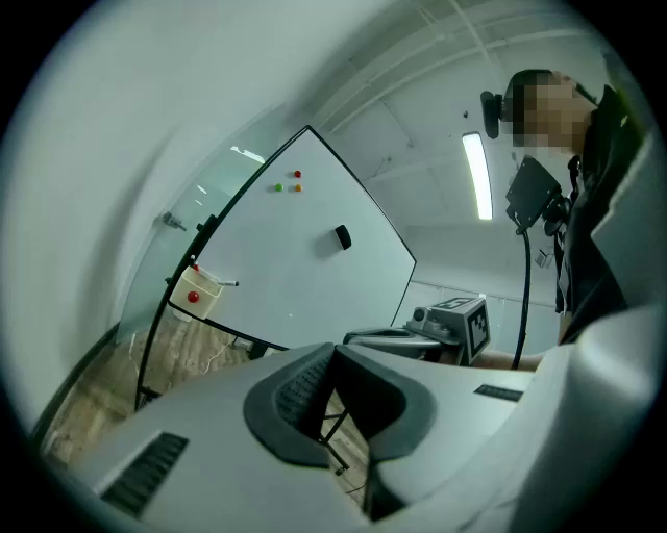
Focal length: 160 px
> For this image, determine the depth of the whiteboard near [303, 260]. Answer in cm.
The camera is 61.9 centimeters from the whiteboard near [303, 260].
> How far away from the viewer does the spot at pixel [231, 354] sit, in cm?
Its depth is about 150.0 centimeters.
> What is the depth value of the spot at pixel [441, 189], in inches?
The depth is 90.8 inches.
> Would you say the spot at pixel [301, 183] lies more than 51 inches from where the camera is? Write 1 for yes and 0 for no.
0
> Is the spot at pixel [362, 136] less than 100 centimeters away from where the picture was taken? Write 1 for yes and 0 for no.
0
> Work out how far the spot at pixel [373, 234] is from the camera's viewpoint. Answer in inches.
Depth: 32.8 inches.
